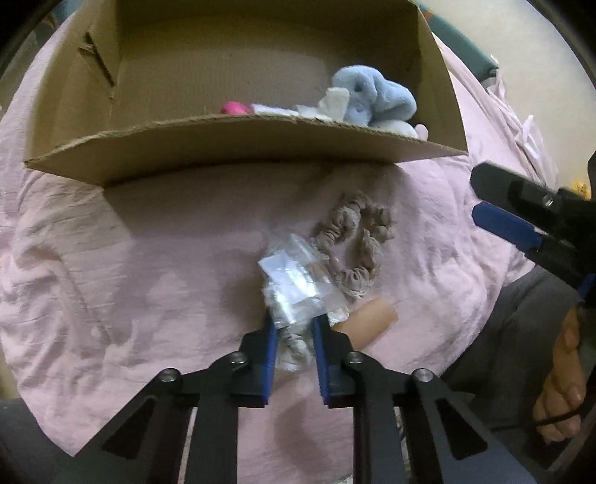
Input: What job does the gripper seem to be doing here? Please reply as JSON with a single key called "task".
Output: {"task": "picking up small items from a cloth, probably to put them in a box"}
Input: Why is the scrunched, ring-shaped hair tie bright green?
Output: It isn't green; it's a greyish beige.
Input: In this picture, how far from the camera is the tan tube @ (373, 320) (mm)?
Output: about 145 mm
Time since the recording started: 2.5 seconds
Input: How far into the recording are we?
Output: We are 2.5 seconds into the recording.
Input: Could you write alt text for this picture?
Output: A black and blue gripper reaches for a clear, crinkly packet on pink fabric, beside an open cardboard box.
